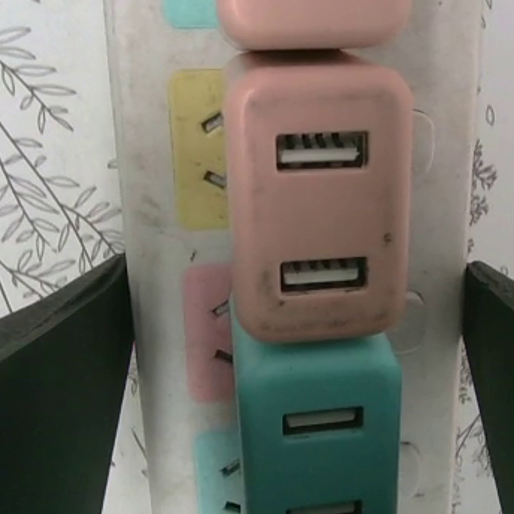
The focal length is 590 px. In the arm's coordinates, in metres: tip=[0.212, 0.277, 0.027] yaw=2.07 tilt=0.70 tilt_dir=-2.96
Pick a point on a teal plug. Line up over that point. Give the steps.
Teal plug: at (317, 404)
Spot straight below the gripper: (302, 271)
Gap right in the image ≈ -0.011 m (measured parallel to the ground, though from here the point appears right of the landing spot)
Gap up in the image ≈ -0.003 m
Image right, in the arm's axes = (cos(yaw), sin(yaw)) = (cos(2.07), sin(2.07)) = (-0.479, 0.878)
Image up, in the arm's axes = (-sin(yaw), cos(yaw)) = (-0.878, -0.479)
Move = gap right × image right + gap up × image up = -0.011 × (-0.479, 0.878) + (-0.003) × (-0.878, -0.479) = (0.008, -0.008) m
New position = tip + move = (0.212, 0.277) + (0.008, -0.008) = (0.220, 0.269) m
Distance to move = √(0.008² + (-0.008)²) = 0.011 m
Lined up already (within 0.02 m)? 0.011 < 0.02, so yes
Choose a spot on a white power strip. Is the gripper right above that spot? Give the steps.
White power strip: at (434, 56)
Spot straight below the gripper: (302, 271)
Gap right in the image ≈ 0.024 m
Gap up in the image ≈ 0.053 m
Image right, in the arm's axes = (cos(yaw), sin(yaw)) = (cos(2.07), sin(2.07)) = (-0.479, 0.878)
Image up, in the arm's axes = (-sin(yaw), cos(yaw)) = (-0.878, -0.479)
Move = gap right × image right + gap up × image up = 0.024 × (-0.479, 0.878) + 0.053 × (-0.878, -0.479) = (-0.058, -0.004) m
New position = tip + move = (0.212, 0.277) + (-0.058, -0.004) = (0.154, 0.273) m
Distance to move = √((-0.058)² + (-0.004)²) = 0.058 m
Lined up (within 0.02 m)? 0.058 ≥ 0.02, so no
